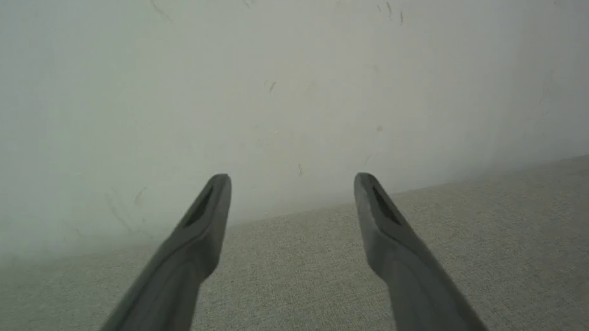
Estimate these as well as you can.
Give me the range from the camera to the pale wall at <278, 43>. Somewhere near 15.0 in.
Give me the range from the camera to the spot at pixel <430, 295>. Somewhere near 2.4 in.
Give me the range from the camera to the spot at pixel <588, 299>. Somewhere near 8.1 in.
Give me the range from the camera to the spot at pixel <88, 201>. Somewhere near 17.0 in.
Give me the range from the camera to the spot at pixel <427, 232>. Somewhere near 11.6 in.
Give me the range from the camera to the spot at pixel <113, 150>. Somewhere near 15.9 in.
